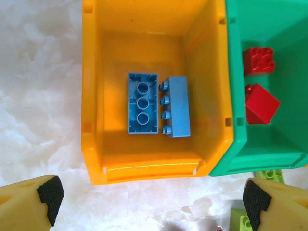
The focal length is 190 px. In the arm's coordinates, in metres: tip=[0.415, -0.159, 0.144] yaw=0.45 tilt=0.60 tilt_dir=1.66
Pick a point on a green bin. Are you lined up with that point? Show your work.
Green bin: at (233, 72)
Going straight down, the gripper lands at: (131, 163)
Error right in the image ~ 0.080 m
Error up in the image ~ 0.079 m
Image right, in the arm's axes = (cos(yaw), sin(yaw)) = (cos(0.45), sin(0.45)) = (0.900, 0.435)
Image up, in the arm's axes = (-sin(yaw), cos(yaw)) = (-0.435, 0.900)
Move = error right * image right + error up * image up = 0.080 * (0.900, 0.435) + 0.079 * (-0.435, 0.900) = (0.038, 0.106) m
Target = tip + move = (0.415, -0.159) + (0.038, 0.106) = (0.453, -0.053) m
Length of the move = sqrt(0.038**2 + 0.106**2) = 0.113 m
Lined up (within 0.02 m)? 0.113 >= 0.02, so no
